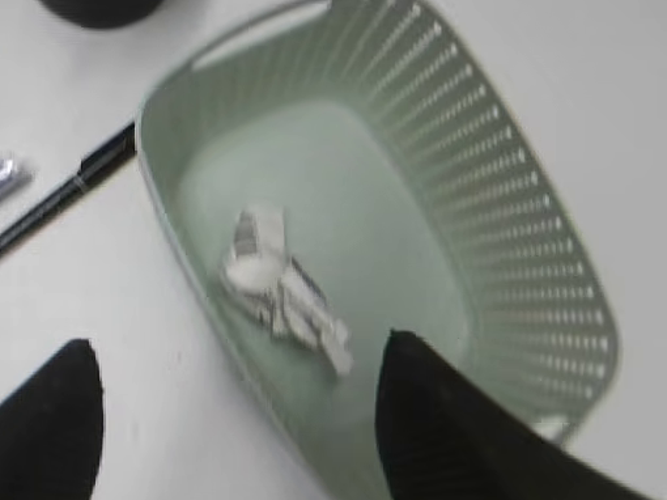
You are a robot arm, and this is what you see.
<question>How much more forward travel do the fingers need to be level with the sage basket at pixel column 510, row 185 (metres)?</question>
<answer>Roughly 0.176 m.</answer>
<question>Is the waste paper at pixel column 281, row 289 within a radius of 0.1 m around the gripper fingertips? Yes or no?</question>
<answer>No.</answer>
<question>Sideways, where's the sage basket compared to the fingertips (metres)?</question>
<answer>Right: 0.124 m.</answer>
